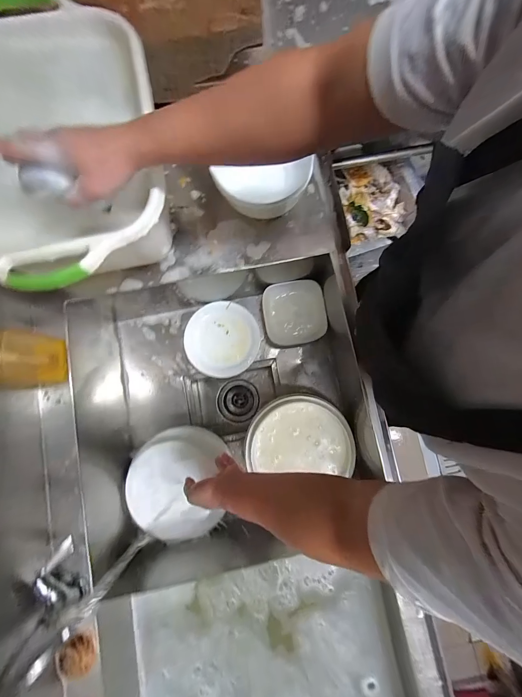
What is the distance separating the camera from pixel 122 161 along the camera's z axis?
0.360m

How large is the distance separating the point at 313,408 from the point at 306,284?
0.301 meters

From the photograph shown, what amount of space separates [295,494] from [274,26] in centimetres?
94.1

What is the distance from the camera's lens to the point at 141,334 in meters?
0.812

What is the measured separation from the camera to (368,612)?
2.028 feet

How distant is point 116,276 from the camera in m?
0.596

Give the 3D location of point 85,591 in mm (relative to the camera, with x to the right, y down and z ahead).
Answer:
(-295, 409, 547)

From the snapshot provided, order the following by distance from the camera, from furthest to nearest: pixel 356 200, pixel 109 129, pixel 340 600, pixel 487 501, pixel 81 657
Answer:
pixel 356 200 → pixel 340 600 → pixel 81 657 → pixel 109 129 → pixel 487 501

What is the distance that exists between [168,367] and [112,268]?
322mm

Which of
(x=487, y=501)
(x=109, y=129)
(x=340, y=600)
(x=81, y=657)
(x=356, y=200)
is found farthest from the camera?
(x=356, y=200)

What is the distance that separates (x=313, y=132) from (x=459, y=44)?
155 mm

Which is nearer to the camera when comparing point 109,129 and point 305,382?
point 109,129

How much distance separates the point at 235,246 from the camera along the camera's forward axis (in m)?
0.600

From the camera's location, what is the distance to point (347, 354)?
77.8 cm

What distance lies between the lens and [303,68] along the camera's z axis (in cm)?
28.4

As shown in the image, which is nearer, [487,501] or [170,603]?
[487,501]

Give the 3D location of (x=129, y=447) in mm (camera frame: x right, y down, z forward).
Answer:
(-310, 232, 742)

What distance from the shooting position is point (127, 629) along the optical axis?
706 mm

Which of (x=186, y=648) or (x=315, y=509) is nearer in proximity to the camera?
(x=315, y=509)

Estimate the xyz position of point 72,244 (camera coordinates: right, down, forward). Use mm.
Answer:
(-262, -148, 428)

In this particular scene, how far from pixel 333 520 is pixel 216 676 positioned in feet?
1.869

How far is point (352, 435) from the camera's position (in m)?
0.717

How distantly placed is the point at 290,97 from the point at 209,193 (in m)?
0.349
